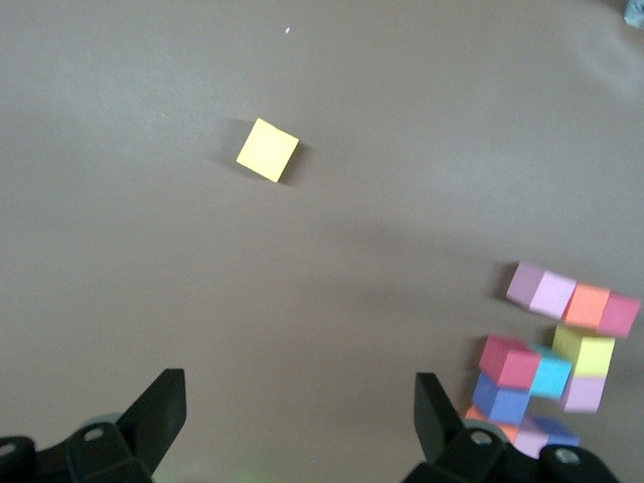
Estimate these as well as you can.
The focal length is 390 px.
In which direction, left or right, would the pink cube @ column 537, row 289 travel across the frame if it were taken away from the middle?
right
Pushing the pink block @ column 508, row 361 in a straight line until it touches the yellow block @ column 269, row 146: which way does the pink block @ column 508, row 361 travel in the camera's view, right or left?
left
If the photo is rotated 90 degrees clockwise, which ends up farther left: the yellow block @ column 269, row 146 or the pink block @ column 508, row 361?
the pink block
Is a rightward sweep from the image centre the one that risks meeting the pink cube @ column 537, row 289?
yes
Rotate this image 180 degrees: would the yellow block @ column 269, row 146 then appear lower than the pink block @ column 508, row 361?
yes
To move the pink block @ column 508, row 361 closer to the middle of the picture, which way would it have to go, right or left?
left
